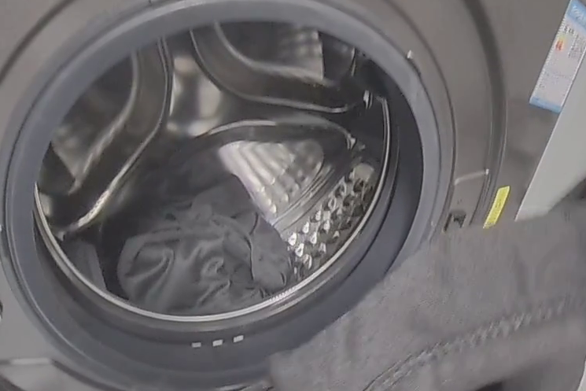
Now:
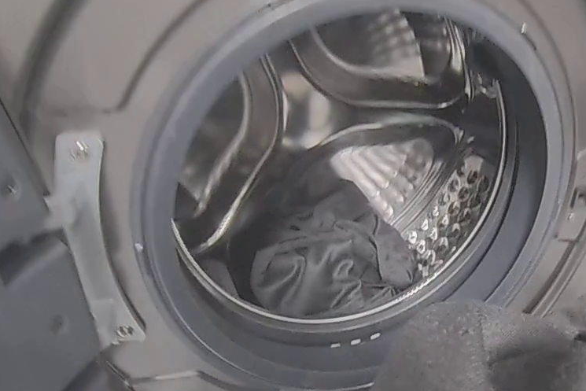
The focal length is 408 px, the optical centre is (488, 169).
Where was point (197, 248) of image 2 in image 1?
[67, 229]
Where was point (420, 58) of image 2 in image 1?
[321, 60]
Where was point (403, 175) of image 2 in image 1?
[290, 175]
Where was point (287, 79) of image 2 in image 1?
[180, 63]
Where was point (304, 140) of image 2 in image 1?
[190, 128]
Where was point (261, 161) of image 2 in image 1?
[143, 144]
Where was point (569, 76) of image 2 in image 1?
[452, 105]
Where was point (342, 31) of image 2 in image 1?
[245, 23]
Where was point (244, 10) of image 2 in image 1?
[128, 3]
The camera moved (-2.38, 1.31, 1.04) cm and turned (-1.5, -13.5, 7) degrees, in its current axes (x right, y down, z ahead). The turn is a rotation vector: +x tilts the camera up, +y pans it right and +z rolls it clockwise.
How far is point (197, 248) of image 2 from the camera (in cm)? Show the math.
Same point in image 1: (67, 229)
Lens distortion: too large to triangulate
Depth by eye ≈ 46.8 cm
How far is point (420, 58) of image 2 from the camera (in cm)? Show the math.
Same point in image 1: (321, 60)
Lens distortion: too large to triangulate
Depth by eye ≈ 58.5 cm
